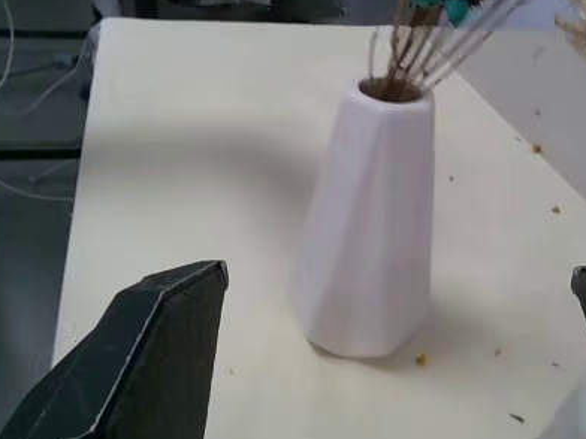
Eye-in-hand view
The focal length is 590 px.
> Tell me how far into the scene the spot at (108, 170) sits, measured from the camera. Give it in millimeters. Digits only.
473
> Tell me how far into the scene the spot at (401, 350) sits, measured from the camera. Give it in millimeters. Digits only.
346
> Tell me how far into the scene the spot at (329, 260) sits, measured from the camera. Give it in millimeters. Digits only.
297
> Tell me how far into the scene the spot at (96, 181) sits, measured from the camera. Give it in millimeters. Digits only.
461
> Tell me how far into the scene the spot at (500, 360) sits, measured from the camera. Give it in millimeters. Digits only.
343
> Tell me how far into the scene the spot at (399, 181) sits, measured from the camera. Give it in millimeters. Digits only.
268
